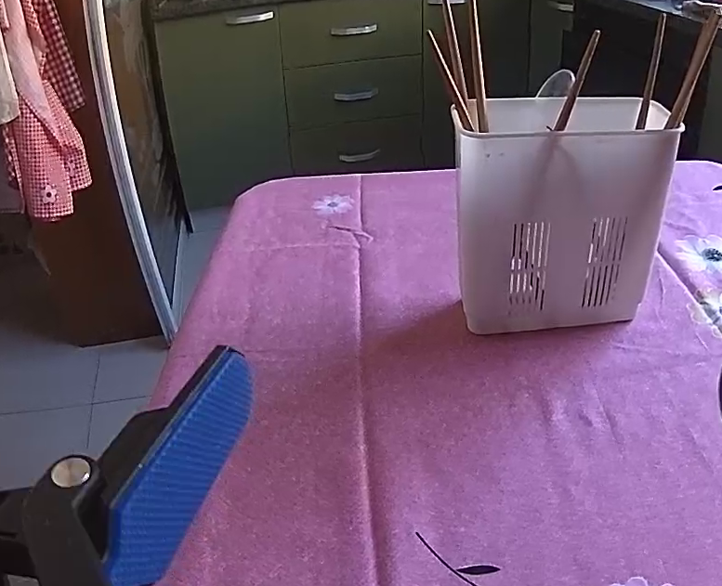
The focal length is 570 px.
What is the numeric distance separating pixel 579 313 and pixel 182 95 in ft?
5.369

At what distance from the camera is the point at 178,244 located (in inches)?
73.14

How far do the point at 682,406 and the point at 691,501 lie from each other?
2.97 inches

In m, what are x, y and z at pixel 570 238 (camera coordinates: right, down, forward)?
(0.134, -0.034, 0.350)

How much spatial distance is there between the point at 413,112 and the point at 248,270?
154.8cm

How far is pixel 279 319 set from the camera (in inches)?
17.55

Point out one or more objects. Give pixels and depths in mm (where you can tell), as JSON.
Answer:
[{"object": "pink flowered cloth", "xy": [491, 470], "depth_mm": 317}, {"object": "pale spoon", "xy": [557, 84]}, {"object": "white slotted utensil holder", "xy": [567, 219], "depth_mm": 342}]

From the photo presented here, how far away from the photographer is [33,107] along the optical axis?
39.28 inches

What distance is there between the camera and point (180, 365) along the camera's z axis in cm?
41.0

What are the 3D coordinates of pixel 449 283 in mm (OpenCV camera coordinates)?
(72, -7, 463)

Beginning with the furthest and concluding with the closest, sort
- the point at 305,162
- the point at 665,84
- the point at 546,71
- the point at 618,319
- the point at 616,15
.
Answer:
the point at 305,162 → the point at 546,71 → the point at 616,15 → the point at 665,84 → the point at 618,319

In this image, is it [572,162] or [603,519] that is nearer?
[603,519]

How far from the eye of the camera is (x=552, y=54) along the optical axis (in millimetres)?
1682

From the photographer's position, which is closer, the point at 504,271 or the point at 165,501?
the point at 165,501

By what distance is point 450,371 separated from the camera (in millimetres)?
385

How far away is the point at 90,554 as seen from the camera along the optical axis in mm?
67

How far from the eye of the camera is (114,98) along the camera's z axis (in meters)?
1.134

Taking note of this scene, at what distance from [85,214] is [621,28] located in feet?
4.751
